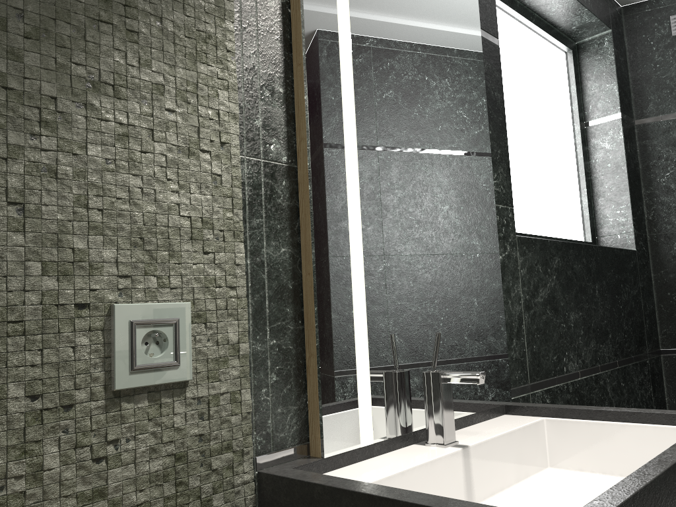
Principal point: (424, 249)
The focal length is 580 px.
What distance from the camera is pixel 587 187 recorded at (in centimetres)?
277

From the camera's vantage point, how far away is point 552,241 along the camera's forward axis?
6.64 feet

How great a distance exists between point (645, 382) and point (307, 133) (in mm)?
1991

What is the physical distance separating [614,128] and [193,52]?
2165 mm

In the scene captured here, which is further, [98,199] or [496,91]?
[496,91]

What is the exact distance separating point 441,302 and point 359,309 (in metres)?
0.28

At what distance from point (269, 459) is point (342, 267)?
1.28 feet

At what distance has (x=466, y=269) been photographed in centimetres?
153

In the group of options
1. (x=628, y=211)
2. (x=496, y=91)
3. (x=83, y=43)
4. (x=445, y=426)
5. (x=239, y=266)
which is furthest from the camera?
(x=628, y=211)

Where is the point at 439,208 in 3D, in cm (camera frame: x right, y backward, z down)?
(4, -147, -10)

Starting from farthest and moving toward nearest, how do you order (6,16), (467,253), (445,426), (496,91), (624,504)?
(496,91), (467,253), (445,426), (6,16), (624,504)

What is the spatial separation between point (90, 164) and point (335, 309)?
0.50 m

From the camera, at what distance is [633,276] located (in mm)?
2579

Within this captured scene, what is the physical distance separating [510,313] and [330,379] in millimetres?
768

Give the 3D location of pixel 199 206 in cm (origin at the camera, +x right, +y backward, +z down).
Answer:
(-39, -101, -8)

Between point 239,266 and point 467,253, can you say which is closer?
point 239,266

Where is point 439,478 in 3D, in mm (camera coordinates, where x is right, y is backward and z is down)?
(30, -1153, 458)

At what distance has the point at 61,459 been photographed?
2.64 feet

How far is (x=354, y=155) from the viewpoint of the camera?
126 cm

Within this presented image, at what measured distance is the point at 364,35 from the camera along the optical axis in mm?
1333

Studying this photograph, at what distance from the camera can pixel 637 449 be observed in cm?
134

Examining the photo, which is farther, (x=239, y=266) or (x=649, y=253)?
(x=649, y=253)

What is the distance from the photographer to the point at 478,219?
1599 mm
